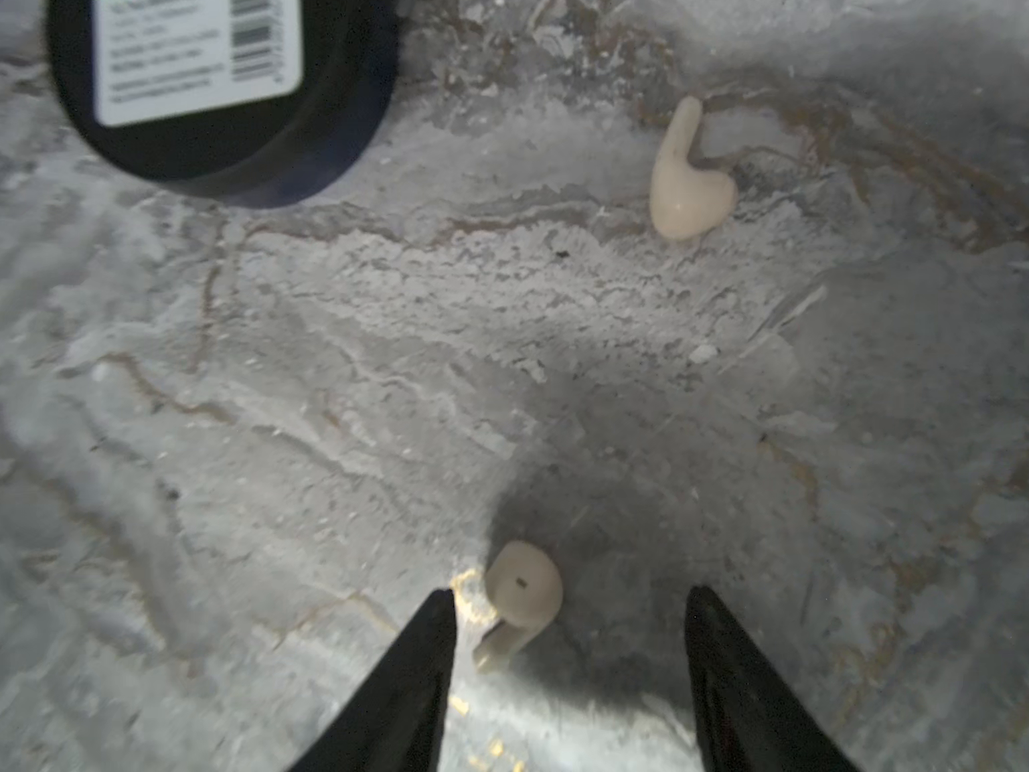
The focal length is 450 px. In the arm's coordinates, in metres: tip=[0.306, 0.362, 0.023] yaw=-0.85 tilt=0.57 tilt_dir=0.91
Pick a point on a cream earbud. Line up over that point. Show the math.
Cream earbud: pixel (524, 583)
Spot straight below the gripper: (582, 594)
Gap right in the picture ≈ -0.012 m
Gap up in the picture ≈ 0.004 m
Picture right, in the arm's axes = (cos(yaw), sin(yaw)) = (cos(-0.85), sin(-0.85)) = (0.660, -0.751)
Picture up, in the arm's axes = (-sin(yaw), cos(yaw)) = (0.751, 0.660)
Move = gap right · picture right + gap up · picture up = -0.012 · (0.660, -0.751) + 0.004 · (0.751, 0.660) = (-0.005, 0.012) m
Goal = tip + move = (0.306, 0.362) + (-0.005, 0.012) = (0.301, 0.374) m
Distance to move = √((-0.005)² + 0.012²) = 0.013 m
Lined up before the move (within 0.02 m)? 0.013 < 0.02, so yes
